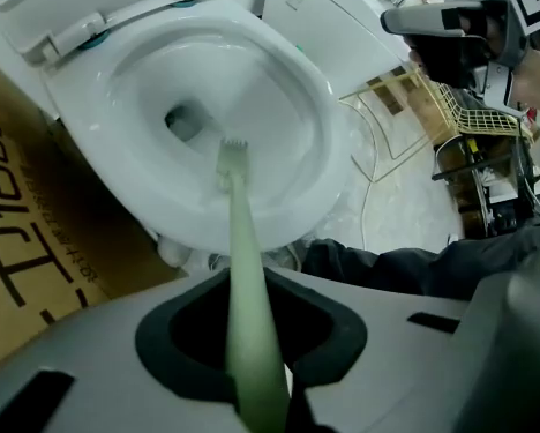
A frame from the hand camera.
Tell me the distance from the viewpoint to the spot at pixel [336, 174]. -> About 8.9 in.
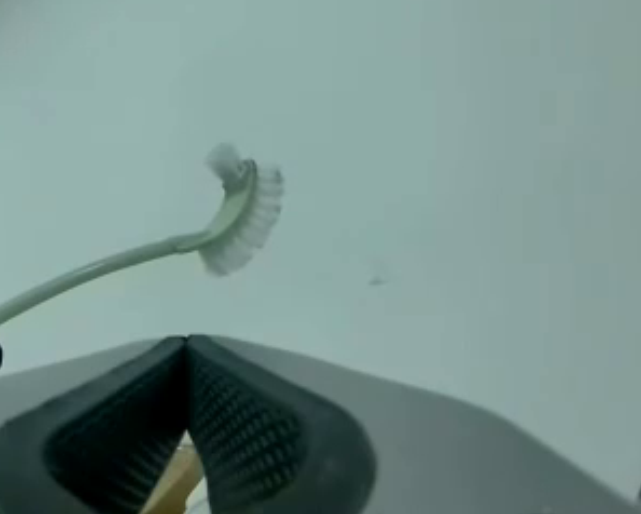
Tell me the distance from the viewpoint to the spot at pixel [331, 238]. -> About 22.1 in.
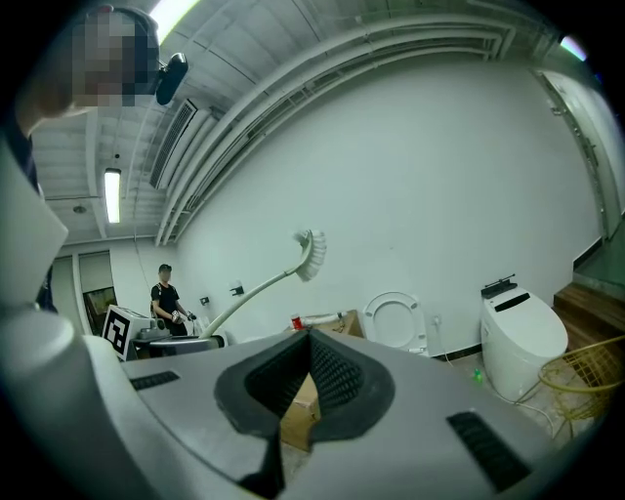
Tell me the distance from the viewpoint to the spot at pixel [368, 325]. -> About 31.9 in.
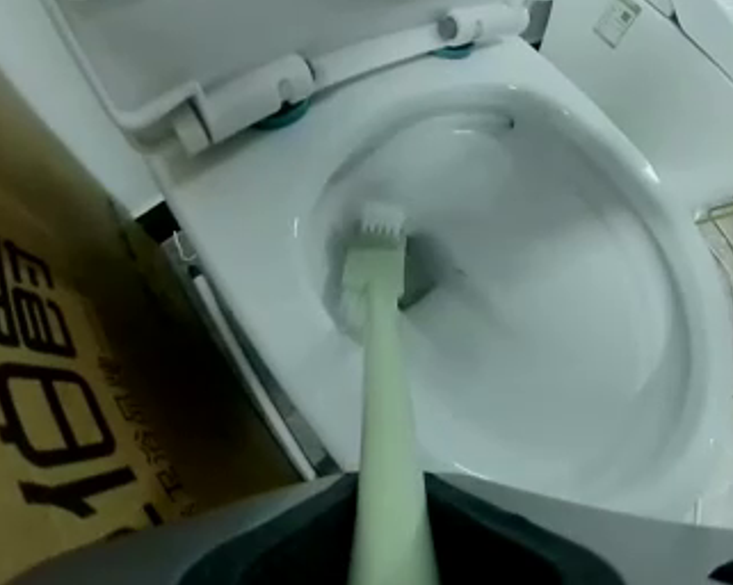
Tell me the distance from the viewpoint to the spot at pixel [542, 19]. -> About 25.1 in.
